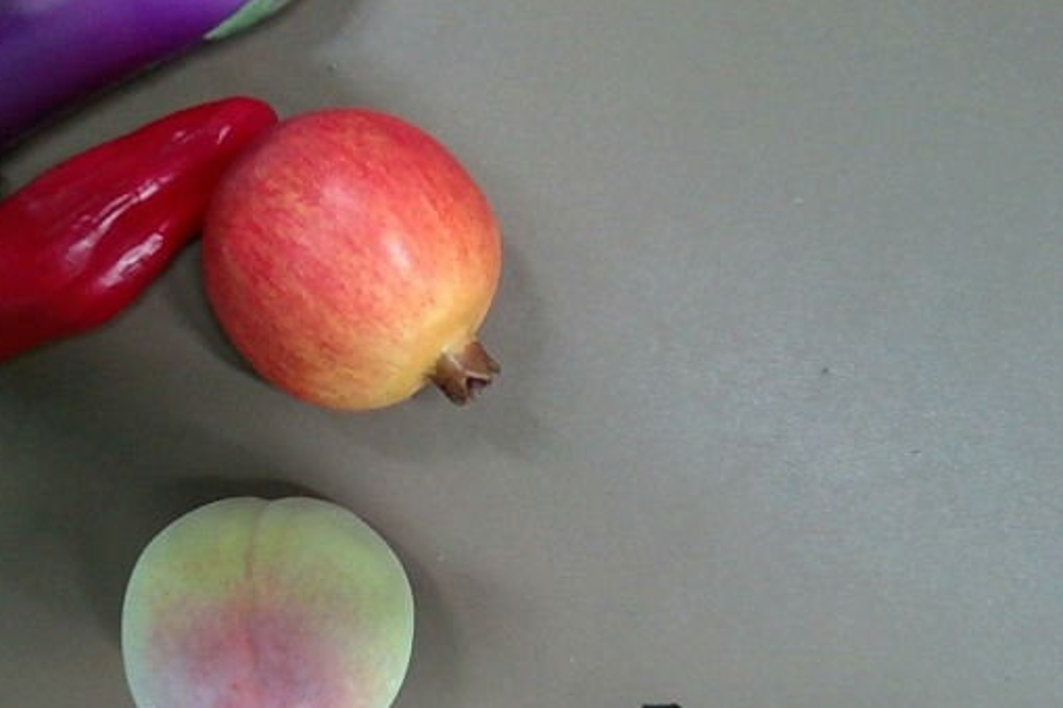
For a two-finger grasp, how wide is the pomegranate? Reply in plain English. Answer: Something like 2.9in.
The peach near (268, 635) is how far from the pomegranate near (351, 260)? Reply in plain English. Answer: approx 3.7in
